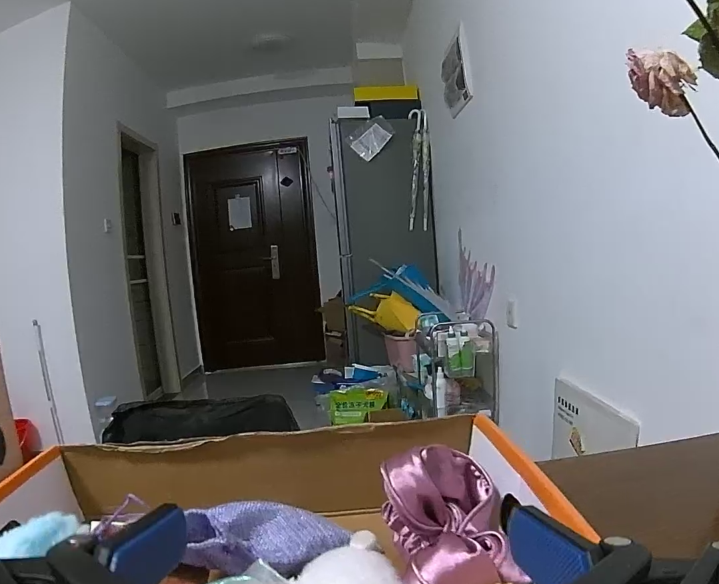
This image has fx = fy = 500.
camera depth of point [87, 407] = 2.4 m
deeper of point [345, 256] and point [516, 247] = point [345, 256]
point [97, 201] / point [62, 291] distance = 0.7 m
